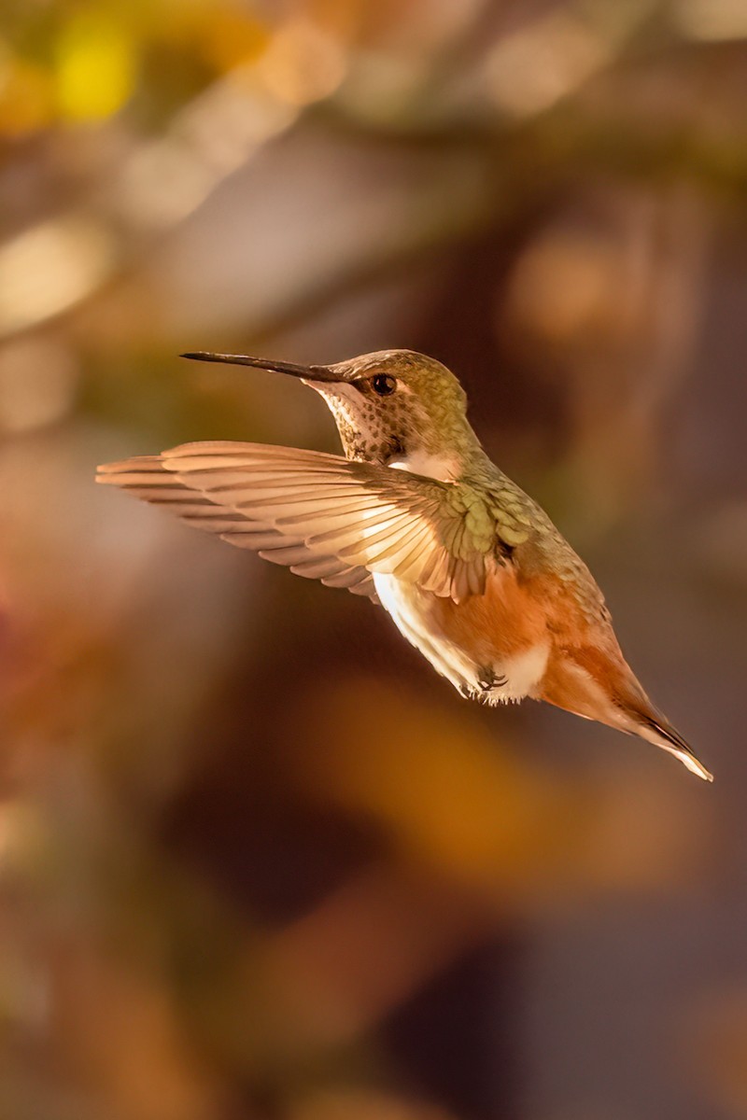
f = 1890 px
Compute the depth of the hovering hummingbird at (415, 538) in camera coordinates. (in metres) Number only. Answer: 0.229
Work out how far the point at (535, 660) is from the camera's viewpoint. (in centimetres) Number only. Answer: 24.7
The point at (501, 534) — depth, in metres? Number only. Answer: 0.236
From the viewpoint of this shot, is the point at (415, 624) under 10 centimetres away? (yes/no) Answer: No.
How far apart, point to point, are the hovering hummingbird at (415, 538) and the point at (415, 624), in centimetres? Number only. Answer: 1.1
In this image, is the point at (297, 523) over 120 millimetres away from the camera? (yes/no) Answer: Yes.
